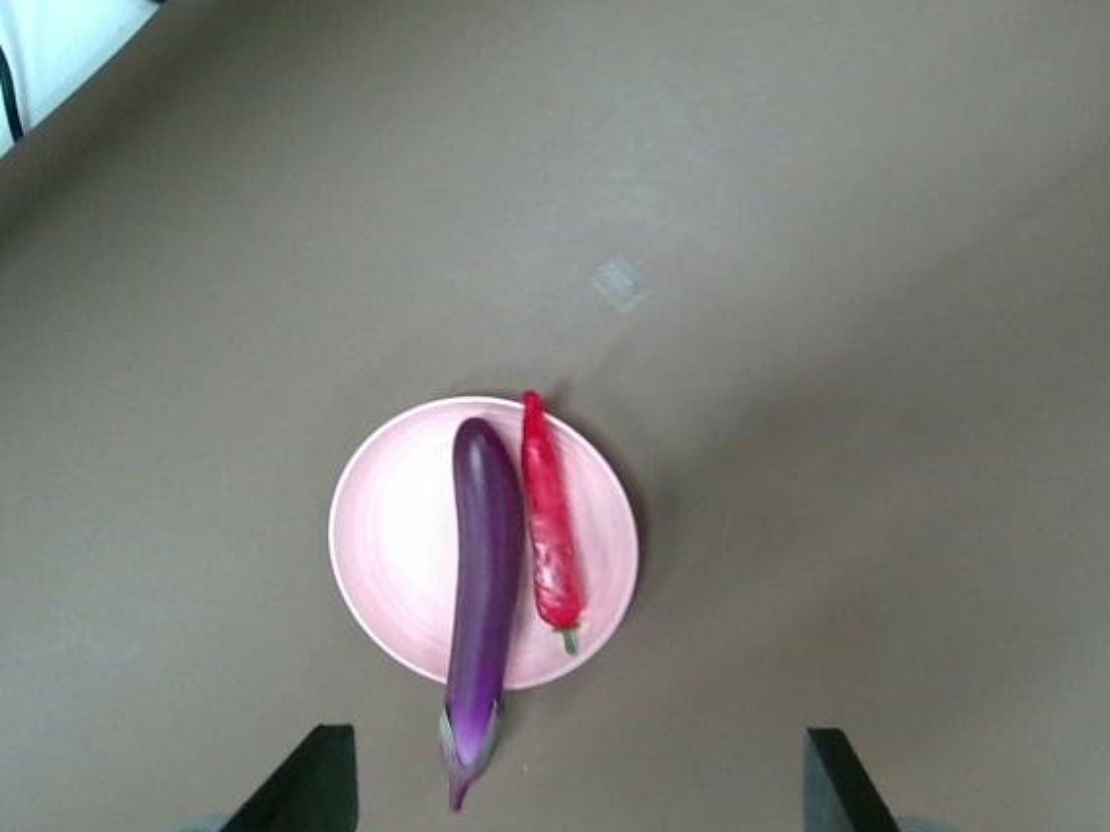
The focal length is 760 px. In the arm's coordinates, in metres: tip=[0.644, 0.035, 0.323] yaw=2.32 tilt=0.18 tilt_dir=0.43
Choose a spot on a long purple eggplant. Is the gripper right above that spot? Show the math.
Long purple eggplant: at (483, 477)
Going straight down, the gripper lands at: (644, 421)
Gap right in the picture: about -0.095 m
Gap up in the picture: about -0.024 m
Picture right, in the arm's axes = (cos(yaw), sin(yaw)) = (cos(2.32), sin(2.32)) = (-0.681, 0.732)
Picture up, in the arm's axes = (-sin(yaw), cos(yaw)) = (-0.732, -0.681)
Move = gap right * picture right + gap up * picture up = -0.095 * (-0.681, 0.732) + (-0.024) * (-0.732, -0.681) = (0.082, -0.053) m
Goal = tip + move = (0.644, 0.035) + (0.082, -0.053) = (0.726, -0.018) m
Distance to move = sqrt(0.082^2 + (-0.053)^2) = 0.098 m
Lined up (within 0.02 m)? 0.098 >= 0.02, so no
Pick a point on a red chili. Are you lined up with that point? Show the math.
Red chili: at (557, 594)
Going straight down, the gripper lands at: (644, 421)
Gap right in the picture: about -0.055 m
Gap up in the picture: about -0.105 m
Picture right, in the arm's axes = (cos(yaw), sin(yaw)) = (cos(2.32), sin(2.32)) = (-0.681, 0.732)
Picture up, in the arm's axes = (-sin(yaw), cos(yaw)) = (-0.732, -0.681)
Move = gap right * picture right + gap up * picture up = -0.055 * (-0.681, 0.732) + (-0.105) * (-0.732, -0.681) = (0.114, 0.031) m
Goal = tip + move = (0.644, 0.035) + (0.114, 0.031) = (0.758, 0.066) m
Distance to move = sqrt(0.114^2 + 0.031^2) = 0.118 m
Lined up (within 0.02 m)? 0.118 >= 0.02, so no
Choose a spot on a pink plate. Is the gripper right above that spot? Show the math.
Pink plate: at (393, 512)
Going straight down, the gripper lands at: (644, 421)
Gap right in the picture: about -0.164 m
Gap up in the picture: about -0.058 m
Picture right, in the arm's axes = (cos(yaw), sin(yaw)) = (cos(2.32), sin(2.32)) = (-0.681, 0.732)
Picture up, in the arm's axes = (-sin(yaw), cos(yaw)) = (-0.732, -0.681)
Move = gap right * picture right + gap up * picture up = -0.164 * (-0.681, 0.732) + (-0.058) * (-0.732, -0.681) = (0.154, -0.081) m
Goal = tip + move = (0.644, 0.035) + (0.154, -0.081) = (0.798, -0.046) m
Distance to move = sqrt(0.154^2 + (-0.081)^2) = 0.174 m
Lined up (within 0.02 m)? 0.174 >= 0.02, so no
